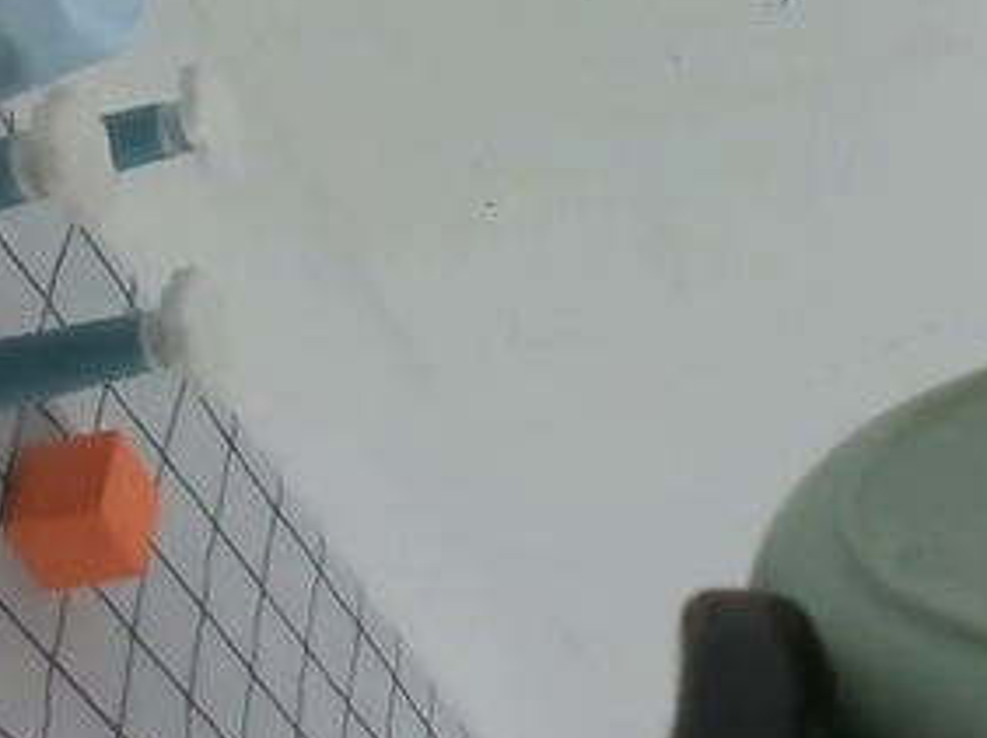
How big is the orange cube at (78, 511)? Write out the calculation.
Real size ≈ 5.4 cm
Edge pixels: (4, 527), (155, 495)
Apparent size = sqrt((155 - 4)^2 + (527 - 495)^2) = 154 px
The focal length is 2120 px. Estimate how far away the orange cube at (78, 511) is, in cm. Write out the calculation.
Depth = focal length * real size / apparent size = 2120 * 5.4 / 154 = 74.3 cm
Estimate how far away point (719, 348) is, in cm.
84.5
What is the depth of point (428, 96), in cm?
75.4
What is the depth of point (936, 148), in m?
0.768
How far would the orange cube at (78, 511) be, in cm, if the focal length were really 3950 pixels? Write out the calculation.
Depth = focal length * real size / apparent size = 3950 * 5.4 / 154 = 138.5 cm
